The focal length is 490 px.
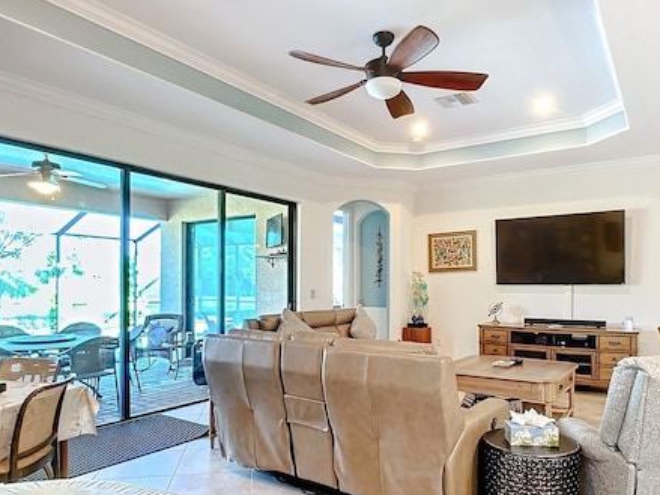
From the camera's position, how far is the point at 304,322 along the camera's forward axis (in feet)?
15.0

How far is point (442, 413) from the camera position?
2.12 metres

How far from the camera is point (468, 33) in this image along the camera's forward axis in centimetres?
350

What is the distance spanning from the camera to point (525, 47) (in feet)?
12.0

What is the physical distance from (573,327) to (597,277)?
664 mm

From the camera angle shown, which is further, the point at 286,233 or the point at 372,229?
the point at 372,229

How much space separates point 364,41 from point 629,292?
13.9 feet

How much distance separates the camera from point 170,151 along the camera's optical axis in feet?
15.9

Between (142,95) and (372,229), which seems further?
(372,229)

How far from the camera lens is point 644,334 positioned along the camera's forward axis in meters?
5.33

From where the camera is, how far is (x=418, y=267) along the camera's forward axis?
7.17m

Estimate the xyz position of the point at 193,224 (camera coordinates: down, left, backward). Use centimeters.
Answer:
(-23, 151, -556)

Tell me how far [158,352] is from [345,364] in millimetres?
3471

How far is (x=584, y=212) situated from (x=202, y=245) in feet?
14.9

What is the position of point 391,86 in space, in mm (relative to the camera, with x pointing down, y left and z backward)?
(-1088, -429, -3415)

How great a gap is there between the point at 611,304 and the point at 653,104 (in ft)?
8.41

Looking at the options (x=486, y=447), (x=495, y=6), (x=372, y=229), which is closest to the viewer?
(x=486, y=447)

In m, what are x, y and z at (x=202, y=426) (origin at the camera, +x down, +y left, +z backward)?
(1.57, 1.11, -4.22)

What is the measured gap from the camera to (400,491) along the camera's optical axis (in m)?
2.32

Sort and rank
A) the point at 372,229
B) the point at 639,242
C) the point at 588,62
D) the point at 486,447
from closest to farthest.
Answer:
the point at 486,447 < the point at 588,62 < the point at 639,242 < the point at 372,229

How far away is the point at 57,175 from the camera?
4293 millimetres

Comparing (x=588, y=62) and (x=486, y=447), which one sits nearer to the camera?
(x=486, y=447)

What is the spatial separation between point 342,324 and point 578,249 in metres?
2.99
